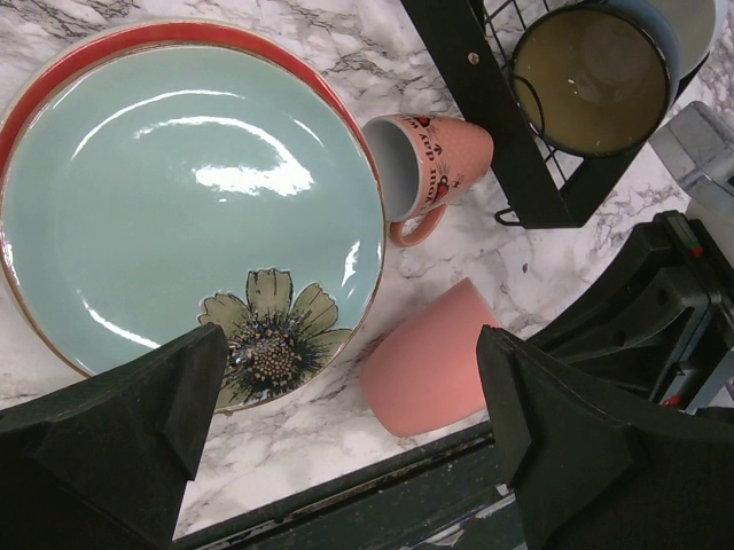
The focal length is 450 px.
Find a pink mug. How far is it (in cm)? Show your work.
Position in the image: (419, 380)
Endpoints: (404, 322), (470, 414)
Size in the image = sqrt((470 - 404)**2 + (414 - 322)**2) = 113 px
Real size ~ 7.4 cm
Distance = focal length * real size / size in the image = 450 * 7.4 / 113 = 29.5 cm
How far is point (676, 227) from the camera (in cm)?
21.9
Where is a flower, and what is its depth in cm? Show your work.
Position in the image: (281, 344)
Endpoints: (242, 299), (296, 388)
Size in the image = sqrt((296 - 242)**2 + (388 - 299)**2) = 104 px
Real size ~ 6.2 cm
Distance = focal length * real size / size in the image = 450 * 6.2 / 104 = 26.8 cm
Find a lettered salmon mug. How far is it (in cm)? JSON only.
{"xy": [431, 159], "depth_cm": 27.7}
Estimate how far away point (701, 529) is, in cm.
5.7
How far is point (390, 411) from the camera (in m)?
0.299
